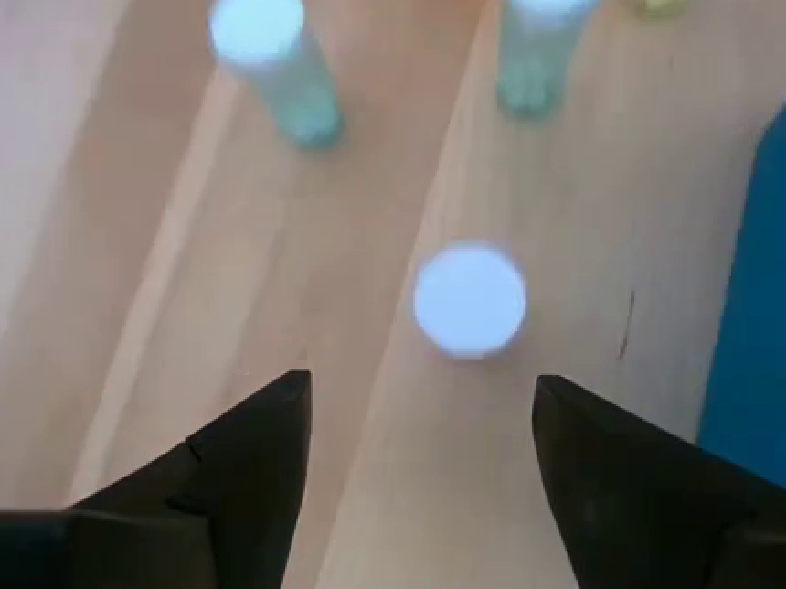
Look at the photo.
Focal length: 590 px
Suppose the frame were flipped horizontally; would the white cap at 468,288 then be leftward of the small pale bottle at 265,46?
Yes.

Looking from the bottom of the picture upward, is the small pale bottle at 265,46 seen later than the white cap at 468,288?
Yes.

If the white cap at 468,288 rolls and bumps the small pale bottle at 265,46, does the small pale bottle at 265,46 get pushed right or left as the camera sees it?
Left.

